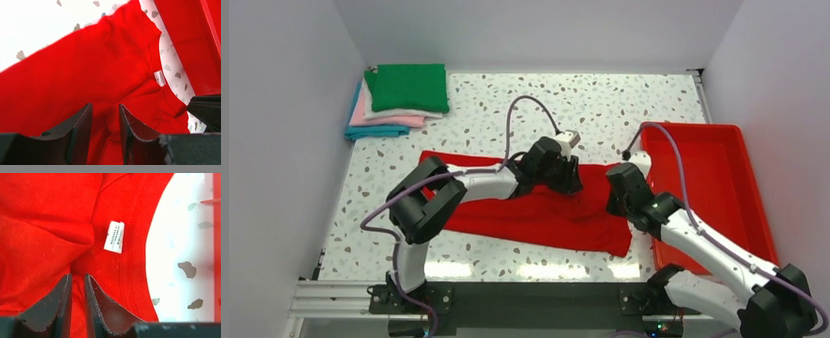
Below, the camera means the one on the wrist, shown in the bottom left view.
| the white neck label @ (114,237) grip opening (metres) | 0.014 |
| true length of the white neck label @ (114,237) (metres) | 0.026 |
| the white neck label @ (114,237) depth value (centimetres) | 19.3 |
